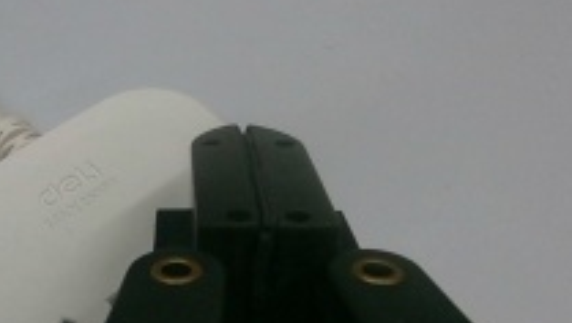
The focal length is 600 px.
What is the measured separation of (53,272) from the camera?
10.1cm

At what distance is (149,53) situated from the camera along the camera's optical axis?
18.2cm

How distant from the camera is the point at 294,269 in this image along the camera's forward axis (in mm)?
84

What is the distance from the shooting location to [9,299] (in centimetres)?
9.7

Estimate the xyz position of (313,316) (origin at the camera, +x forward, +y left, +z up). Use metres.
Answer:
(0.083, -0.004, -0.022)

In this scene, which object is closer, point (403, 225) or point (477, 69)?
point (403, 225)

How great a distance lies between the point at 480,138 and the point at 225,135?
0.09 metres

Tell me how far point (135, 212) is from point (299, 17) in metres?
0.11

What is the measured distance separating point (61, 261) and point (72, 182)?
18 mm

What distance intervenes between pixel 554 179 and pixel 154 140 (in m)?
0.11

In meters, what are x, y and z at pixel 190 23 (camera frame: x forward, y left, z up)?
(0.192, 0.031, 0.044)

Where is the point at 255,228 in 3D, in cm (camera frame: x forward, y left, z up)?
(8.3, 0.4, -0.9)

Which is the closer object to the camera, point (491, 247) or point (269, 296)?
point (269, 296)

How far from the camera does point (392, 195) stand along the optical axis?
0.16m

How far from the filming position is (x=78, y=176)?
4.49 inches

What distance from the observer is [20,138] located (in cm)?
12.8

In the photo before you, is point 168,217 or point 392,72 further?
point 392,72

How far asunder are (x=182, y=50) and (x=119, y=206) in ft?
0.28

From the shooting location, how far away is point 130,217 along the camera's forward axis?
110 mm

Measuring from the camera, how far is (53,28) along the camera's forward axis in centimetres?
18.3

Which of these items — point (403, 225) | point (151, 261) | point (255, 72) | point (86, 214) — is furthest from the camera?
point (255, 72)

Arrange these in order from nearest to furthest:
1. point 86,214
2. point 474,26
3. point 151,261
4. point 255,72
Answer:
point 151,261 < point 86,214 < point 255,72 < point 474,26

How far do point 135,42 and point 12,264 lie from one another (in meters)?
0.10
